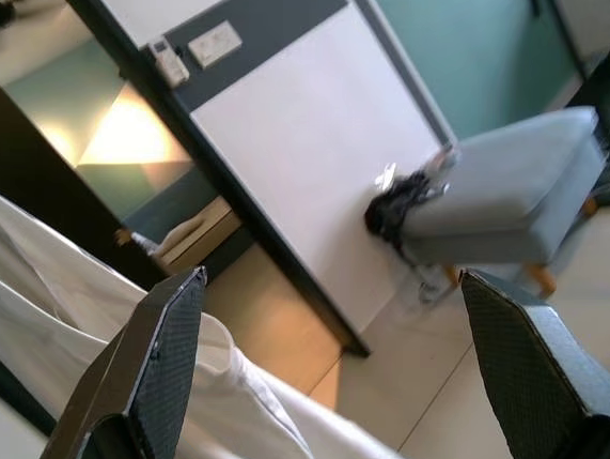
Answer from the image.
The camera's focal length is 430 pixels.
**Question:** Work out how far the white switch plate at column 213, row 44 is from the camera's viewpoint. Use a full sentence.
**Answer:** The range from the camera to the white switch plate at column 213, row 44 is 1200 millimetres.

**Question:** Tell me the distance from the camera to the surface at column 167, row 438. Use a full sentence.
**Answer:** The surface at column 167, row 438 is at a depth of 80 millimetres.

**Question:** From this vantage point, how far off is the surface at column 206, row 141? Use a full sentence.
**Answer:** In this image, the depth of the surface at column 206, row 141 is roughly 1197 millimetres.

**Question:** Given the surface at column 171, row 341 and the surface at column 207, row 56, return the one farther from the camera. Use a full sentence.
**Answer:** Out of the surface at column 171, row 341 and the surface at column 207, row 56, the one further from the camera is the surface at column 207, row 56.

